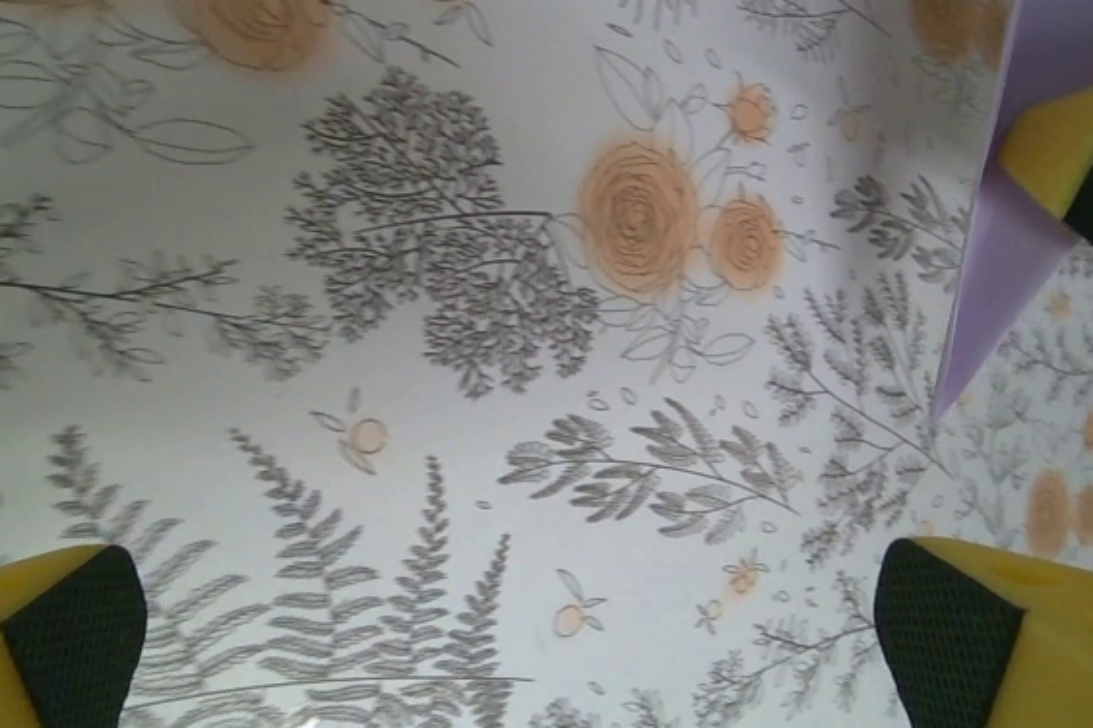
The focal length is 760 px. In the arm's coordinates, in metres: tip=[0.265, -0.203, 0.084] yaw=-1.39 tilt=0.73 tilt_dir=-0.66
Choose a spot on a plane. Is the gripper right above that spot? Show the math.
Plane: pixel (1024, 221)
Where the gripper would land: (312, 478)
Offset right in the picture ≈ 0.182 m
Offset up in the picture ≈ 0.055 m
Picture right, in the arm's axes = (cos(yaw), sin(yaw)) = (cos(-1.39), sin(-1.39)) = (0.180, -0.984)
Picture up, in the arm's axes = (-sin(yaw), cos(yaw)) = (0.984, 0.180)
Move = offset right × picture right + offset up × picture up = 0.182 × (0.180, -0.984) + 0.055 × (0.984, 0.180) = (0.087, -0.169) m
New position = tip + move = (0.265, -0.203) + (0.087, -0.169) = (0.352, -0.372) m
Distance to move = √(0.087² + (-0.169)²) = 0.190 m
Lined up (within 0.02 m)? 0.190 ≥ 0.02, so no
